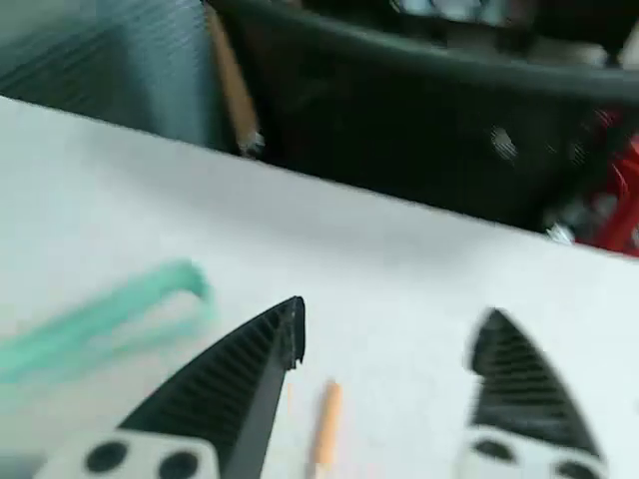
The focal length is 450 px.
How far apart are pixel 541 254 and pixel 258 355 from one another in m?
0.409

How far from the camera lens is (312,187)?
48.4cm

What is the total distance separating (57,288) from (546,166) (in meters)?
0.497

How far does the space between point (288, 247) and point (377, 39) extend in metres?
0.200

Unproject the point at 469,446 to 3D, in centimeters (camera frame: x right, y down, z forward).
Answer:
(2.5, 3.7, 8.0)

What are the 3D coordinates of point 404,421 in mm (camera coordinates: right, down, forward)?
(56, 136, 337)

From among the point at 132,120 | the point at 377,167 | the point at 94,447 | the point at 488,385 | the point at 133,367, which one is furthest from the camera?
the point at 132,120

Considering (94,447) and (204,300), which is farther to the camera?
(204,300)

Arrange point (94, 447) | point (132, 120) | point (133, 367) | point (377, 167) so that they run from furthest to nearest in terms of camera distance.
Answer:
point (132, 120)
point (377, 167)
point (133, 367)
point (94, 447)

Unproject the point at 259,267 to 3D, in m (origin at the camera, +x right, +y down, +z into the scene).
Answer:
(-0.065, 0.026, 0.418)

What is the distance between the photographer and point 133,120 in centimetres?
101.3

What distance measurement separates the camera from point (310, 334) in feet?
1.239

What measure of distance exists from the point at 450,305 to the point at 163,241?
275mm

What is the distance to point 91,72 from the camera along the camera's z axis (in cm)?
87.3

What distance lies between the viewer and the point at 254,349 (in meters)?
0.106

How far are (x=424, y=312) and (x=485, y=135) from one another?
200mm

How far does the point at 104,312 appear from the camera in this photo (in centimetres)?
38.0

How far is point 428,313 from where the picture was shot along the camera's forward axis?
39.6 cm

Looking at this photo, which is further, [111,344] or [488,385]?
[111,344]

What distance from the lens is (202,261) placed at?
1.376 feet

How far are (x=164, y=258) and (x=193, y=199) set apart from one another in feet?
0.259

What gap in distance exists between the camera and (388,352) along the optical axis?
0.371 metres

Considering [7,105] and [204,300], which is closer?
[204,300]
